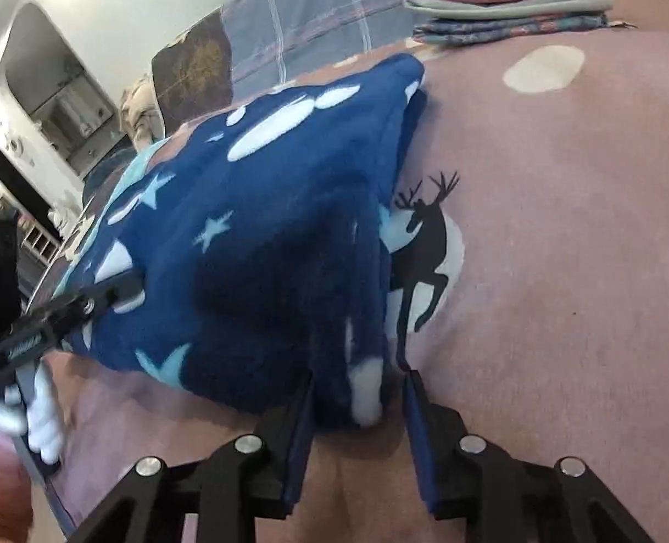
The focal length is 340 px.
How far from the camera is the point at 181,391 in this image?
17.3cm

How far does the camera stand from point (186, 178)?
0.780ft

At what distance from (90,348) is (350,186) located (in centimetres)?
23.1

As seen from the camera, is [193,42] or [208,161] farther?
[193,42]

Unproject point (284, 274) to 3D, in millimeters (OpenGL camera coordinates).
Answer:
(-20, -1, -138)

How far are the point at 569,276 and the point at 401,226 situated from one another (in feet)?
0.285

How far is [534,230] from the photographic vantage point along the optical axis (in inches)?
4.81

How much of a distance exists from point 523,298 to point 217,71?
4.668ft

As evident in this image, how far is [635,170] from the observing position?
101 millimetres

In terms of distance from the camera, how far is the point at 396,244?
163 mm

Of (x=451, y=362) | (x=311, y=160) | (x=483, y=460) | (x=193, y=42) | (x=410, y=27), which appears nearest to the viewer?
(x=483, y=460)

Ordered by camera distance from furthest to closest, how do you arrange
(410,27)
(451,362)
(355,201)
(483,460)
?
(410,27), (355,201), (451,362), (483,460)

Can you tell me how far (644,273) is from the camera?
0.083 metres

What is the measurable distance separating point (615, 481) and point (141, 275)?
263mm

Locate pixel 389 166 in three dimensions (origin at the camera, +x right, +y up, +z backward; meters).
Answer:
(0.026, 0.050, -0.154)

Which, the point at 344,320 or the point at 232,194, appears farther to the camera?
the point at 232,194

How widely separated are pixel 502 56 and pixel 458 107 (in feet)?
0.323

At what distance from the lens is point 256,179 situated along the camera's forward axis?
0.175 meters

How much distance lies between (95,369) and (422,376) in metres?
0.319

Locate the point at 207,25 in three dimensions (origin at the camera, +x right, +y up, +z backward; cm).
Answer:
(-55.8, 105.2, -108.0)

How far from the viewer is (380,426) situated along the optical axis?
112 mm

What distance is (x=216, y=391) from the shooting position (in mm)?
140

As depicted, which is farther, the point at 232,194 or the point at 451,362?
the point at 232,194
